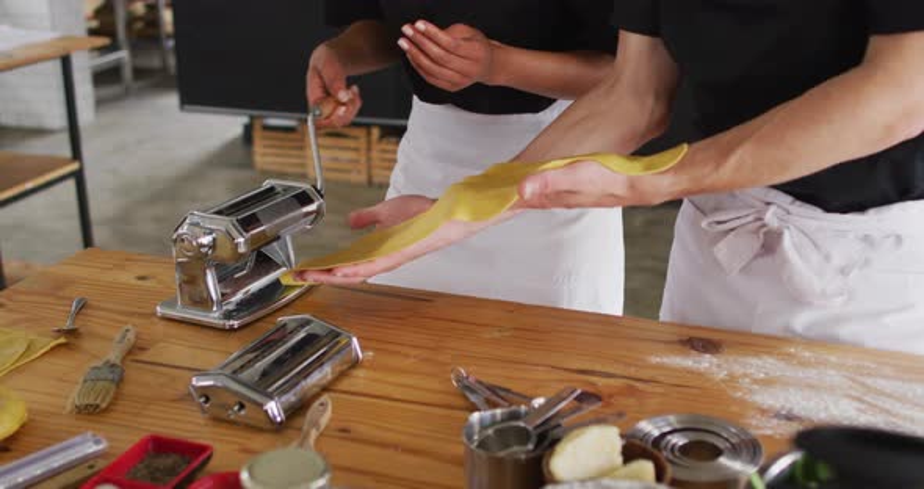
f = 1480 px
### I want to know how far the rolled dough piece at (476, 204) is from the camera. I need it in feet.
From the viewpoint of this photo, the rolled dough piece at (476, 204) is 5.4 feet away.

### How much distance separates the camera from the metal measuring cup at (523, 427)? I need it in feet.
Seen from the camera, the metal measuring cup at (523, 427) lies at a depth of 4.7 feet.

### Is the pasta machine roller at (243, 251) nearer than 3.6 feet to the camera or not? Reply YES or NO.
NO.

### Compare the depth of pixel (628, 184) and pixel (429, 276); which is closer to the camera?
In the comparison between pixel (628, 184) and pixel (429, 276), the closer to the camera is pixel (628, 184).

### the camera and pixel (849, 337) more than 4 feet apart? Reply YES or NO.
YES.

### Along the viewing direction, how far away is pixel (627, 195)? I need it in feet.
Relative to the camera, pixel (627, 195) sits at a depth of 5.5 feet.

